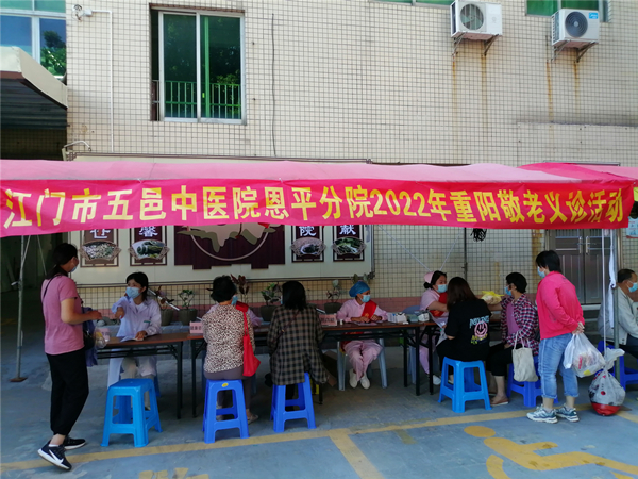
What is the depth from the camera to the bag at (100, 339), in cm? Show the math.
Opposite edges: (98, 329), (98, 348)
Physical size parallel to the image plane ~ 15.7 cm
Size in the image = 348 - 329 = 19 px
Focal length ~ 480 px
Depth = focal length * physical size / size in the image = 480 * 15.7 / 19 = 396.6 cm
